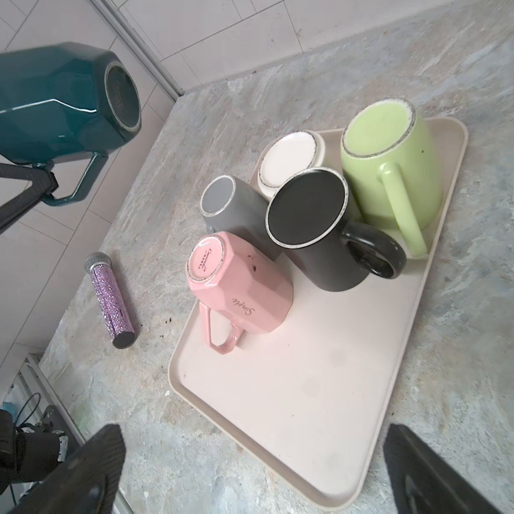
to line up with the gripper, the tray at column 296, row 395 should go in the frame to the left.
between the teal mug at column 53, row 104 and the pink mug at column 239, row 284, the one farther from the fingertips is the teal mug.
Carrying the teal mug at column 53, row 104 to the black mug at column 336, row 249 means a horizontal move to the right in the frame.
